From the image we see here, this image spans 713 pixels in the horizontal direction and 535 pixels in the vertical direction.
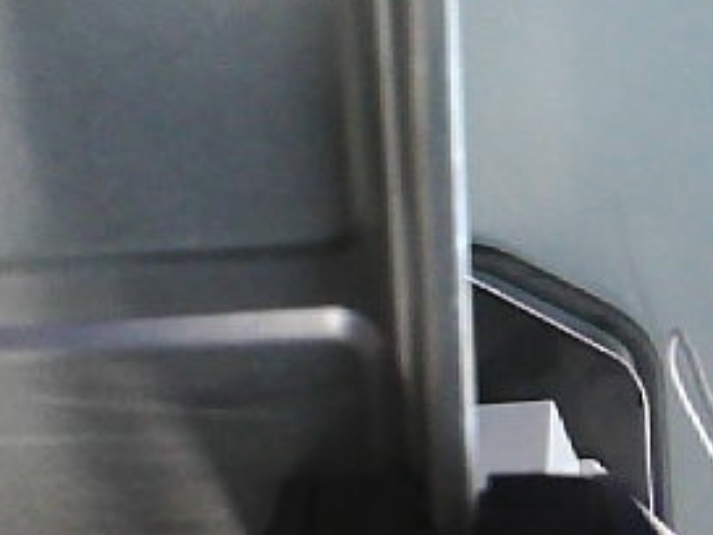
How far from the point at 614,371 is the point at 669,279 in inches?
3.55

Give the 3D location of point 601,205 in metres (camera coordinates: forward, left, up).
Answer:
(1.003, -0.192, 0.048)

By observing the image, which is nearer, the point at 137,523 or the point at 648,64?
the point at 137,523

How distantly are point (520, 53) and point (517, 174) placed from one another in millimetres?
109

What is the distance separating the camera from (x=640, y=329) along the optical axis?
104.9 centimetres

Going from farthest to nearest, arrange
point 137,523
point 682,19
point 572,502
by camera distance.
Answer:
point 682,19, point 137,523, point 572,502

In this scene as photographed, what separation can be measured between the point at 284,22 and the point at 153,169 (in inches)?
0.74

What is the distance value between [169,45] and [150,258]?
21mm

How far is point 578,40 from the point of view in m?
0.964

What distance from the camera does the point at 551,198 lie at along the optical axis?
40.09 inches

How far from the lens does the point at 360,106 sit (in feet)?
0.392

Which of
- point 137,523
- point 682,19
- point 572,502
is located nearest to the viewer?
point 572,502

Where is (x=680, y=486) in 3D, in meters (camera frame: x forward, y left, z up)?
(1.128, -0.284, -0.192)

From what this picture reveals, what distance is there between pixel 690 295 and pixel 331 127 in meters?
0.927

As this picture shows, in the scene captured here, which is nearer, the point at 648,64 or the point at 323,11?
the point at 323,11

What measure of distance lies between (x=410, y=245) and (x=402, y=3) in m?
0.023

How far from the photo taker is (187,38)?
0.389 feet

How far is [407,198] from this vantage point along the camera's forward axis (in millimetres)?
119

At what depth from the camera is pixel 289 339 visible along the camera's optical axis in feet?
0.416

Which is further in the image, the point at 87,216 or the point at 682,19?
the point at 682,19

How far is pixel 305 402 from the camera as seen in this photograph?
0.420 ft

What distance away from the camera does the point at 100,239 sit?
126mm

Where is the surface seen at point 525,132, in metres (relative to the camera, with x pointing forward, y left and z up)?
(1.021, -0.135, 0.108)
